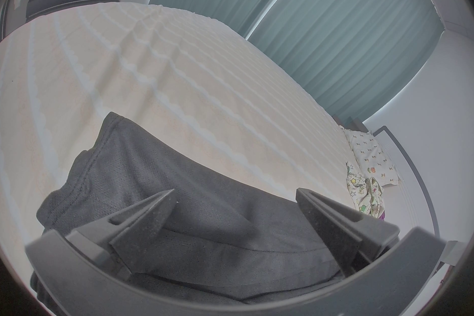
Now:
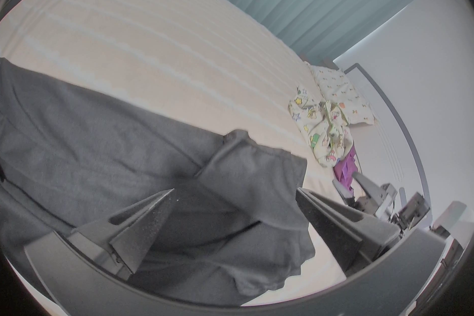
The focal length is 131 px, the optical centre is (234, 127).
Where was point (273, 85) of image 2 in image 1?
[338, 168]
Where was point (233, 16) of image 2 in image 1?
[297, 94]
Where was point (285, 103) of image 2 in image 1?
[345, 183]
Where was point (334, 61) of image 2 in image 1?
[363, 123]
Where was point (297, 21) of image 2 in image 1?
[335, 87]
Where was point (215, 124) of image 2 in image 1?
hidden
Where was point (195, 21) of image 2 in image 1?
[293, 113]
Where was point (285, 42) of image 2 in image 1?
[322, 104]
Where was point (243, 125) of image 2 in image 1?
hidden
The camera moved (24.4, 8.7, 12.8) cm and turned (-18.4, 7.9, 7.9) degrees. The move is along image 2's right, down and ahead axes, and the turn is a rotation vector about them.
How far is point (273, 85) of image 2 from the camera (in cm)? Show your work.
Same point in image 1: (338, 168)
Lens distortion: too large to triangulate
Estimated depth ≈ 37.6 cm
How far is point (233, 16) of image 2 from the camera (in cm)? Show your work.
Same point in image 1: (297, 94)
Lens distortion: too large to triangulate
Estimated depth ≈ 54.3 cm
